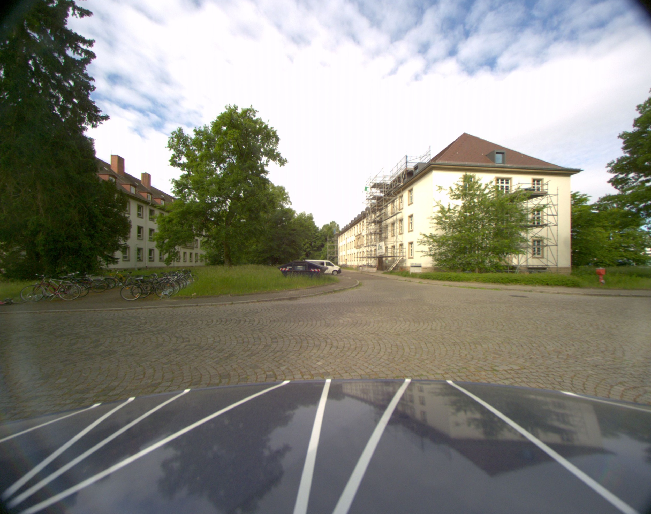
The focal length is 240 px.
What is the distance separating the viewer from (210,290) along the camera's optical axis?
11498mm

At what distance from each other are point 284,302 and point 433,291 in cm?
847

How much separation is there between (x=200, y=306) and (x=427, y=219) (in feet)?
80.7

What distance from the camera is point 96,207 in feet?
59.5

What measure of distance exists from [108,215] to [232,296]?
50.5 feet

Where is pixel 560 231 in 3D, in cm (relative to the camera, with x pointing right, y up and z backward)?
(2691, 293, -2656)

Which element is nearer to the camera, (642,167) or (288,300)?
(288,300)

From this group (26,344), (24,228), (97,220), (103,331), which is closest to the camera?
(26,344)

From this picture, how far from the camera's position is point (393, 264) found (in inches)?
1428

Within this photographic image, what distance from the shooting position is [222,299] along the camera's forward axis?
1089 cm

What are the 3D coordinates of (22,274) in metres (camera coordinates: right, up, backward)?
(-19.08, -1.08, -15.13)

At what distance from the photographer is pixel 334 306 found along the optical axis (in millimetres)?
8476

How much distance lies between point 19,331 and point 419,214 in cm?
3009

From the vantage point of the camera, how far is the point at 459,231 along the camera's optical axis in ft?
71.2

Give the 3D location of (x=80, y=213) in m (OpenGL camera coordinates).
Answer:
(-16.44, 2.90, -16.18)

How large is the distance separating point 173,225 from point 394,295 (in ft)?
92.9

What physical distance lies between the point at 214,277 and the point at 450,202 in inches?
953

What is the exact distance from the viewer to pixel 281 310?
8.14 metres

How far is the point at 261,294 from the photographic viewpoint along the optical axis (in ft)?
39.5

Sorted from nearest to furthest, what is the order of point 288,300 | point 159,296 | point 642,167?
point 288,300
point 159,296
point 642,167

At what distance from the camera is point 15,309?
9.12m

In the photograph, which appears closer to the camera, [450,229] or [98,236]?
[98,236]

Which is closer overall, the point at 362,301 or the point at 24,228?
the point at 362,301
